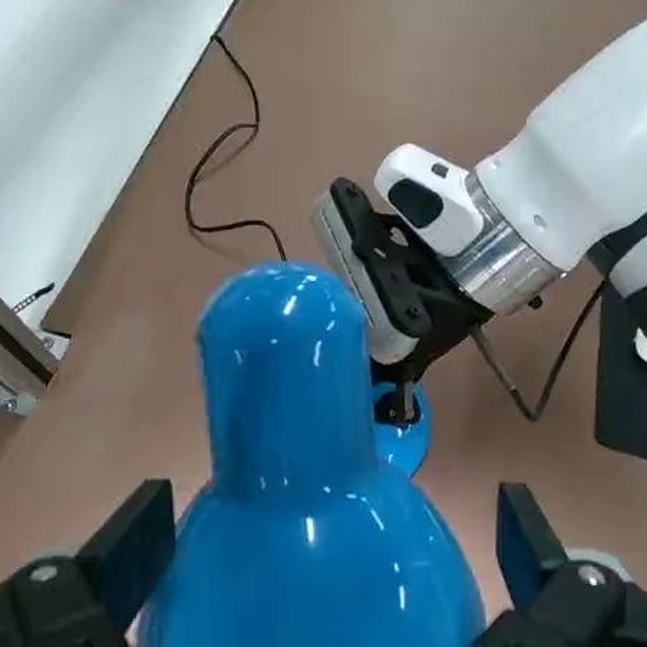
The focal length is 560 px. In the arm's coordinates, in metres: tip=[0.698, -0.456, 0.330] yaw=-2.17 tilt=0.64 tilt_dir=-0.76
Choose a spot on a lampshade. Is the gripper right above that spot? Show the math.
Lampshade: pixel (317, 534)
Going straight down, the gripper lands at: (339, 491)
Offset right in the picture: about -0.005 m
Offset up in the picture: about -0.012 m
Picture right, in the arm's axes = (cos(yaw), sin(yaw)) = (cos(-2.17), sin(-2.17)) = (-0.564, -0.826)
Picture up, in the arm's axes = (-sin(yaw), cos(yaw)) = (0.826, -0.564)
Move = offset right * picture right + offset up * picture up = -0.005 * (-0.564, -0.826) + (-0.012) * (0.826, -0.564) = (-0.007, 0.011) m
Target = tip + move = (0.698, -0.456) + (-0.007, 0.011) = (0.691, -0.445) m
Distance to move = sqrt((-0.007)^2 + 0.011^2) = 0.013 m
Lined up (within 0.02 m)? 0.013 < 0.02, so yes
